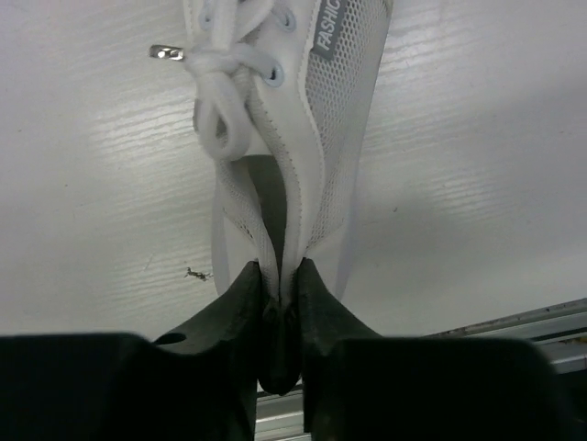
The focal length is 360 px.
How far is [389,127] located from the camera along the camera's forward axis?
184 millimetres

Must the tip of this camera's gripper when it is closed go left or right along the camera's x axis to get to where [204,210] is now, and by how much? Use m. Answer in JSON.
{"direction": "left", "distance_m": 0.044}

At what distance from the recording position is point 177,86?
18.2 centimetres

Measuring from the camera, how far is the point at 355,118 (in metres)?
0.146

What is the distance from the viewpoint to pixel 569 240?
19.6cm

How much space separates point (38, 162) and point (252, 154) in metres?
0.148

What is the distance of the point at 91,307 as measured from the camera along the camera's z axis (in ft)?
0.705

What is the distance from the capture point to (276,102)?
0.112 metres

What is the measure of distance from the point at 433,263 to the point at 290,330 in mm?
117

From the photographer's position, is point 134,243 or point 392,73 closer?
point 392,73

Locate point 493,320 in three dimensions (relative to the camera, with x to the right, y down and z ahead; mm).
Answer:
(116, 56, 209)

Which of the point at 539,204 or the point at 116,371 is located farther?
the point at 539,204

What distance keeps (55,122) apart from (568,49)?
0.851 ft

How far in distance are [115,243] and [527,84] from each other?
0.232 m

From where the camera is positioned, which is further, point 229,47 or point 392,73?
point 392,73

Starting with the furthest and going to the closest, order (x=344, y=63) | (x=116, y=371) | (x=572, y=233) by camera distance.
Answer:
(x=572, y=233), (x=344, y=63), (x=116, y=371)

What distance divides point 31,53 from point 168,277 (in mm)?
134

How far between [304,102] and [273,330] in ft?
0.245

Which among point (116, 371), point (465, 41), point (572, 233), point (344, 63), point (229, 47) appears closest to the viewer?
point (116, 371)

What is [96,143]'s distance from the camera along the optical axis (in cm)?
19.1

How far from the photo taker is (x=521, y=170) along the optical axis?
18.7 centimetres

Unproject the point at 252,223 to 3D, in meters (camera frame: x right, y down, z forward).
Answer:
(-0.015, 0.000, 0.132)

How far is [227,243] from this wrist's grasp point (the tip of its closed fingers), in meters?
0.026

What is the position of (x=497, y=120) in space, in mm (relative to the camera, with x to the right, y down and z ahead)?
(102, -52, 181)

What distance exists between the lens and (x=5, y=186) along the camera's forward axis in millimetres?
198

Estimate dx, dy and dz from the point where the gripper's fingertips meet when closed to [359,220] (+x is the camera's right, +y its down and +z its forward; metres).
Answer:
(0.040, -0.021, 0.047)

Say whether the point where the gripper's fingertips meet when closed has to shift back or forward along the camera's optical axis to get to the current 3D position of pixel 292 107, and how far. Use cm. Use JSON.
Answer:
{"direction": "back", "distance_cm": 3.3}
